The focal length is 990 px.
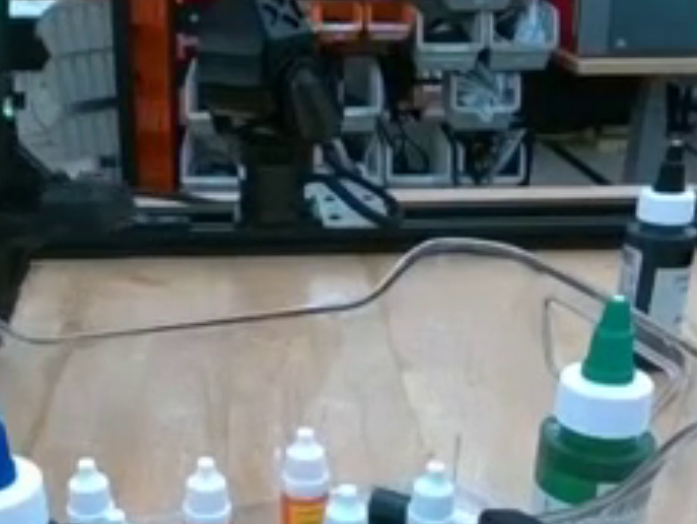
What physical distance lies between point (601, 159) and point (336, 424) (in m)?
2.596

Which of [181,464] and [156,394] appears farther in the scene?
[156,394]

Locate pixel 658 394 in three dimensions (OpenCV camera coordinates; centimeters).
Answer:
(9.4, 4.2, 31.7)

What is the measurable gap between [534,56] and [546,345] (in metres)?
1.896

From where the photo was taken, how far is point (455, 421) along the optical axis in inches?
19.47

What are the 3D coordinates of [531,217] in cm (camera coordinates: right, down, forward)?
(13.2, -3.0, 77.2)

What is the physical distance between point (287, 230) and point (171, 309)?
13.2 centimetres

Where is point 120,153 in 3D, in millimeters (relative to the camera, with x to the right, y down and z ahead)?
(-667, -312, 2871)

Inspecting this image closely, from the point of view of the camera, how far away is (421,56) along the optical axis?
2.261m

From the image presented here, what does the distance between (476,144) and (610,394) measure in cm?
205.9

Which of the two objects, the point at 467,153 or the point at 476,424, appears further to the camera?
the point at 467,153

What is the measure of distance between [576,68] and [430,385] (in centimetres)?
175.9

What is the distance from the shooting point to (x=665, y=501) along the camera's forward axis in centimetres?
30.0

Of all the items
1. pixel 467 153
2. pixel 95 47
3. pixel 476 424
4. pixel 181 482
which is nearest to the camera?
pixel 181 482

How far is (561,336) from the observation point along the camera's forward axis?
1.284ft

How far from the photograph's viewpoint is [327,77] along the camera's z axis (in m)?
0.723

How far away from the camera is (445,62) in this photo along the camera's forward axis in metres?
2.250

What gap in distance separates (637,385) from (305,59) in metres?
0.451

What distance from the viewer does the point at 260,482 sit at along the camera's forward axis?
0.434 m

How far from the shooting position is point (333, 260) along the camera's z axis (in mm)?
728

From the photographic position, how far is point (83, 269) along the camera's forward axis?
700 mm

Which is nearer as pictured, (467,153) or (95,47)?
(467,153)

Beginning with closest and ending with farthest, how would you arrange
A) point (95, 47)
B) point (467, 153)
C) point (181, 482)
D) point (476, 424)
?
point (181, 482) → point (476, 424) → point (467, 153) → point (95, 47)
